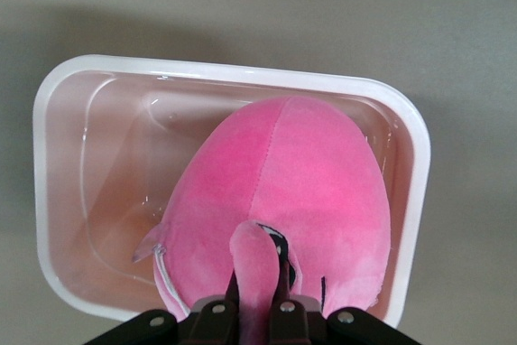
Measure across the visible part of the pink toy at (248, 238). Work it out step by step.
Actual span: about 14.2 cm
Edges: (158, 288), (378, 167)
Span in the image = sqrt((378 - 158)^2 + (288 - 167)^2) = 251 px
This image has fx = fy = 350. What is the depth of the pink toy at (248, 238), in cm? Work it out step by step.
Distance from the camera = focal length * actual span / span in the image = 350 * 14.2 / 251 = 19.8 cm
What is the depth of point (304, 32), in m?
0.390
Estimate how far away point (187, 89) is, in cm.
40.7
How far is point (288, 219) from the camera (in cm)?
17.4
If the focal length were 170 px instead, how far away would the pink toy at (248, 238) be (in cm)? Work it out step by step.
Distance from the camera = focal length * actual span / span in the image = 170 * 14.2 / 251 = 9.6 cm
